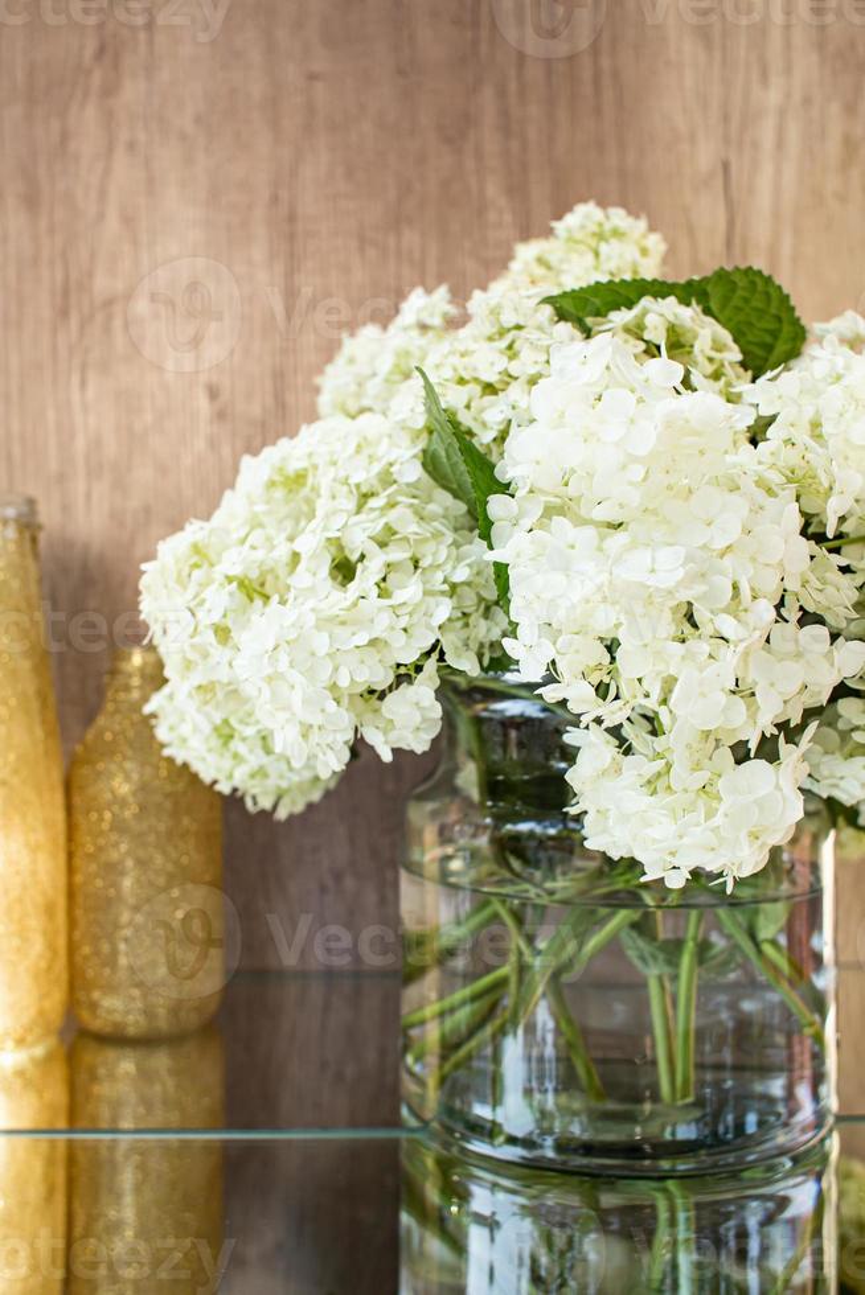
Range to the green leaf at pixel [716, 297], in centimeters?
Around 87.7 centimeters
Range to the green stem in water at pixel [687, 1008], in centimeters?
Around 88.6 centimeters
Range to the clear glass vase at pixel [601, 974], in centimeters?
Around 88.6 centimeters
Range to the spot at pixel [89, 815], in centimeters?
Around 107.4 centimeters
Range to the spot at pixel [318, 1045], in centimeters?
Around 108.9 centimeters
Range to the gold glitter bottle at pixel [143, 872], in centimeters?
Around 106.3 centimeters
